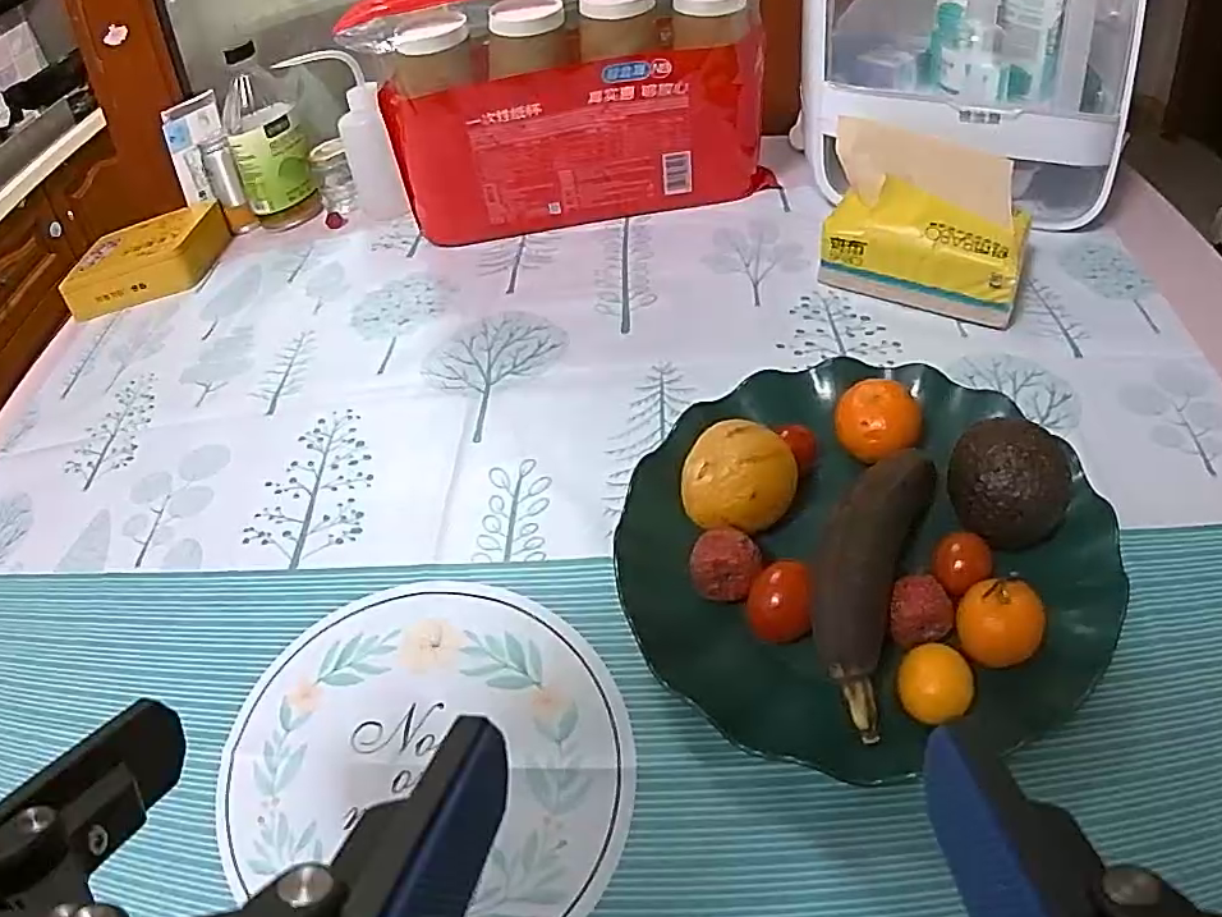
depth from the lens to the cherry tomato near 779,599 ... 32.3cm
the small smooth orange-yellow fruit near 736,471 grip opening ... 5.2cm
